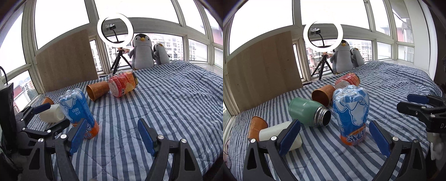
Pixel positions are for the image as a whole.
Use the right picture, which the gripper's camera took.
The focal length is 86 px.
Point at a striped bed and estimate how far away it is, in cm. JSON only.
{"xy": [397, 83], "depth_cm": 38.9}
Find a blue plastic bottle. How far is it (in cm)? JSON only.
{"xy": [350, 115], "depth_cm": 12.3}
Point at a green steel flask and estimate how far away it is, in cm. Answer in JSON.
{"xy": [306, 111], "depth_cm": 20.9}
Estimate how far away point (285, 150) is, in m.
0.06
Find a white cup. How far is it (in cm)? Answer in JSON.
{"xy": [271, 131], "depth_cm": 14.1}
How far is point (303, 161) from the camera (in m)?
0.14
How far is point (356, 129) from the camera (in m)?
0.14
